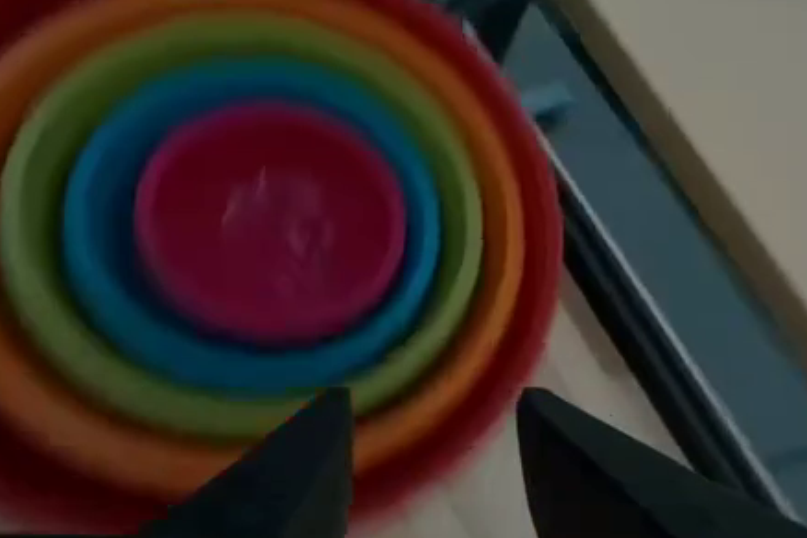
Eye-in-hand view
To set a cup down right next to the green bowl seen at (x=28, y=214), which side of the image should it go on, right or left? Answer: left
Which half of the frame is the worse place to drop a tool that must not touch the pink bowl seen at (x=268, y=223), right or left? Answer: left
